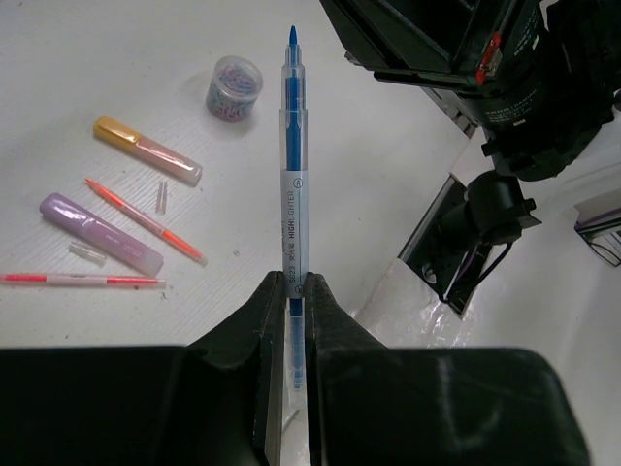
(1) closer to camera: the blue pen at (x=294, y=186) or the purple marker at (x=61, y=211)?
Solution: The blue pen
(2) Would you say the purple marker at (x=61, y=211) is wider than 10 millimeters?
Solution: Yes
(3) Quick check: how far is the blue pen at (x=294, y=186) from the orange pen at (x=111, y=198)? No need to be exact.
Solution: Approximately 32 centimeters
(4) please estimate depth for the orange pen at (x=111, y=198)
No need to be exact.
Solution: Approximately 39 centimeters
